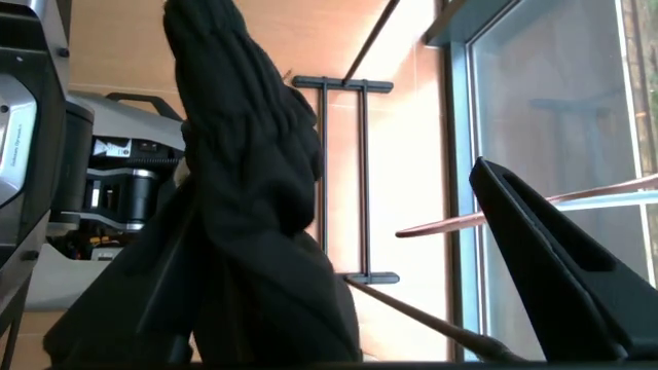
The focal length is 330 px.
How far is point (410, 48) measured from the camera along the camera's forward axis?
1.410 m

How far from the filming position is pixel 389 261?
4.174ft

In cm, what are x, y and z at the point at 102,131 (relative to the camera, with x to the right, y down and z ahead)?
(-61.0, -14.9, 89.2)

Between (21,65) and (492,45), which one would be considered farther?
(492,45)

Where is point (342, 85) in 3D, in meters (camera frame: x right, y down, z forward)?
(0.067, -0.403, 1.331)

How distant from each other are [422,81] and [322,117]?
46.5 cm

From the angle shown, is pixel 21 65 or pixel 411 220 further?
pixel 411 220

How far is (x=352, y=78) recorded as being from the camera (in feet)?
4.420

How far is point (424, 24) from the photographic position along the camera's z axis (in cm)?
143.3

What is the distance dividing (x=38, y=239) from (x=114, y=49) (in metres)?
1.068

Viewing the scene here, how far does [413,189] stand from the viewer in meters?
1.331

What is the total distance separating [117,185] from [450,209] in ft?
3.845

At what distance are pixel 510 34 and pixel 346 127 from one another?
2.499ft

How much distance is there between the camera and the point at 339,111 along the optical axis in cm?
132.1

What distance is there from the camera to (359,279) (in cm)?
123.0

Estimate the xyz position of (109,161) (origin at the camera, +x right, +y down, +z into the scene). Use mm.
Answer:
(-595, -66, 901)

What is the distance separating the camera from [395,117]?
135.9 centimetres

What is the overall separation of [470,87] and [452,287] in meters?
0.853

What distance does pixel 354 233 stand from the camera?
1265mm

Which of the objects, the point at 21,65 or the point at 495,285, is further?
the point at 495,285

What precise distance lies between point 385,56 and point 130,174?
1.056 meters
